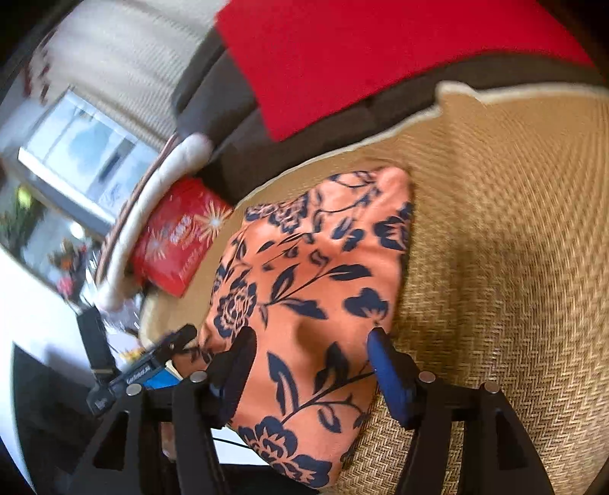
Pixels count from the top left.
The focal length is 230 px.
Input: What is the distance between the camera and the spot at (271, 68)? A rough figure will do.
Output: 377 millimetres
Input: Which sits closer to the camera, the spot at (388, 95) or the spot at (410, 424), in this frame?
Output: the spot at (410, 424)
Input: How far does the spot at (185, 151) lie from the point of view of this shot? A rough figure will do.
Output: 518 millimetres
Input: Depth difference? the spot at (240, 150) vs. the spot at (293, 129). A rough figure will do.
Output: 111 millimetres
Input: what depth is the spot at (246, 87) at
A rough figure will do.
Output: 454 millimetres
